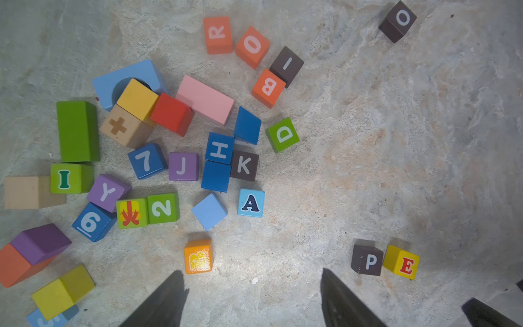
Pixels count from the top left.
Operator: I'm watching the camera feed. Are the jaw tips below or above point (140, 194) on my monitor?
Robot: Below
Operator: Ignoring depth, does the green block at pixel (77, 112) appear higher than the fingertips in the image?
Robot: Yes
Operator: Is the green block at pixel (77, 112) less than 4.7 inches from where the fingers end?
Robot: No
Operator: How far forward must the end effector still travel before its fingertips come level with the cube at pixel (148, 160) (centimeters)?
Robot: Approximately 11.8 centimeters
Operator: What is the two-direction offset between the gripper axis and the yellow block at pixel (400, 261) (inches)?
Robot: Right: 7.0 inches, down: 4.1 inches
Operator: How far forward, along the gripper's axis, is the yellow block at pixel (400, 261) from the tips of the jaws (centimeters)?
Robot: Approximately 9.0 centimeters
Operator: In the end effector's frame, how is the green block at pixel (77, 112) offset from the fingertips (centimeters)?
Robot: Left: 18.3 centimeters, up: 5.4 centimeters, forward: 13.2 centimeters
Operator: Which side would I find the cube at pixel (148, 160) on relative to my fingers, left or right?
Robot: Left
